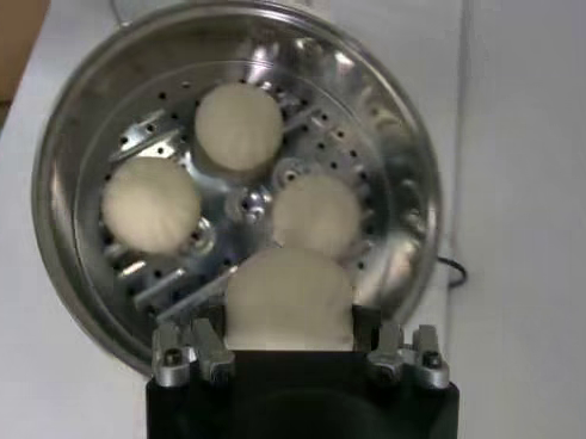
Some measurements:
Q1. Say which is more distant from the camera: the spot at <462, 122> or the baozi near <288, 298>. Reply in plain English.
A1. The spot at <462, 122>.

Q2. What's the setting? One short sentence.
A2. A round metal steamer sits on a white surface.

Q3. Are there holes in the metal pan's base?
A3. Yes, there are holes.

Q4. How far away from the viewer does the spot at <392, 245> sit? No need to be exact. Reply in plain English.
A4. Roughly 34cm from the viewpoint.

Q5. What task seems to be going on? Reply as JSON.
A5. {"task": "moving a bun with a gripper at a metal steamer"}

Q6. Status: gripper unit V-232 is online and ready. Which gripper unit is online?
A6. Unit V-232

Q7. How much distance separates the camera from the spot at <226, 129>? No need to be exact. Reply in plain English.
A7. About 32cm from the camera.

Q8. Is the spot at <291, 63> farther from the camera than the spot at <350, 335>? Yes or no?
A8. yes

